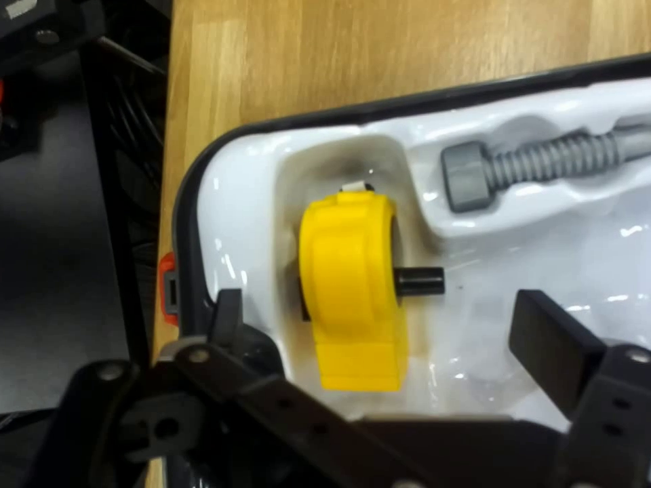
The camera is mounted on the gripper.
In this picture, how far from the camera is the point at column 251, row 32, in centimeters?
About 20.9 cm
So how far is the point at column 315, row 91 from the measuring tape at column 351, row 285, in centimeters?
About 9.7 cm
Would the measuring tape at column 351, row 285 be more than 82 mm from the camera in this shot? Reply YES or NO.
YES
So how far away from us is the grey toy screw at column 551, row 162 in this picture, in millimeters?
About 136 mm
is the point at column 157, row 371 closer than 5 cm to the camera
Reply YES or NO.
NO
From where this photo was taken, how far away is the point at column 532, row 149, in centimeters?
About 13.9 cm
